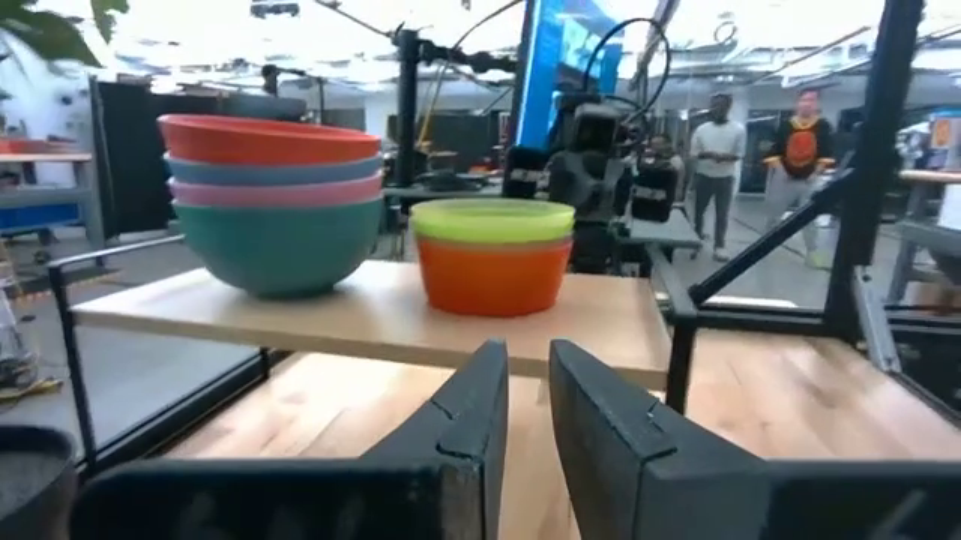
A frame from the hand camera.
**To bring the orange bowl seen at <488, 279> to the small round red plastic bowl seen at <212, 140>, should the robot move it toward the left or the right side of the image?**
left

**Direction check: does moving the teal bowl seen at <278, 252> to the orange bowl seen at <488, 279> mean going left or right in the image?**
right

**What is the camera-frame offset (left/right, up/down, forward/back) of the orange bowl seen at <488, 279> relative to the pink bowl seen at <349, 192>? Measure in inches. A rough figure will do.**
right 4 inches, down 2 inches, back 1 inch

**If the robot picked up the orange bowl seen at <488, 279>, which way would it have to carry it in the image to reach the small round red plastic bowl seen at <212, 140>, down or up?**
up

**Up or down in the image: which way must the small round red plastic bowl seen at <212, 140> move to reach the teal bowl seen at <278, 252>?**
down

